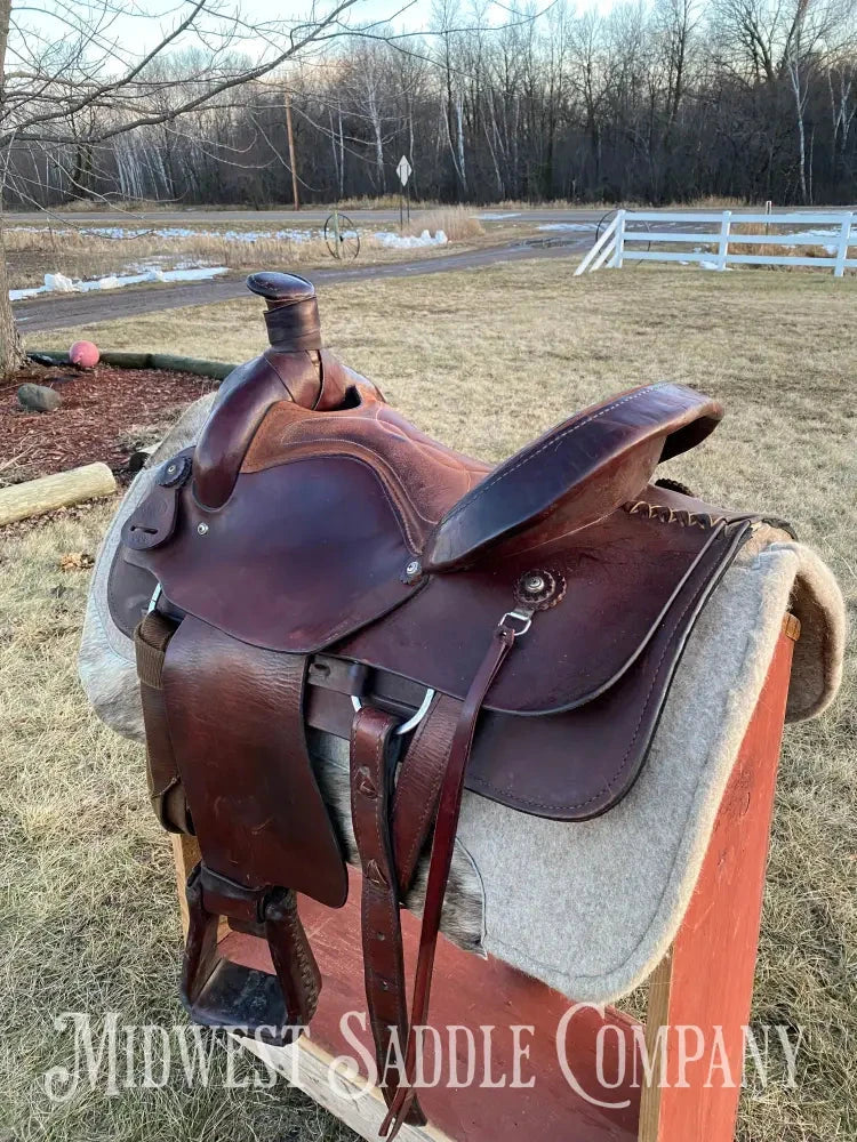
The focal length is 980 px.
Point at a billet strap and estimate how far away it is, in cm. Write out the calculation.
Position in the image: (378, 894)
Edge pixels: (368, 706), (413, 1124)
Size in the image = sqrt((413 - 368)^2 + (1124 - 706)^2) = 420 px
True size: about 43.2 cm
Depth = focal length * true size / size in the image = 980 * 43.2 / 420 = 100.8 cm
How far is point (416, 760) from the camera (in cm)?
94.3
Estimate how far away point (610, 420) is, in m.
0.902
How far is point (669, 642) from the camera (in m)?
0.873
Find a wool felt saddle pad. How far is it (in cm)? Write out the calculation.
Position in the image: (599, 859)
Edge pixels: (96, 710), (810, 716)
Size in the image = sqrt((810 - 96)^2 + (716 - 710)^2) = 714 px
True size: about 65.5 cm
Depth = focal length * true size / size in the image = 980 * 65.5 / 714 = 89.9 cm
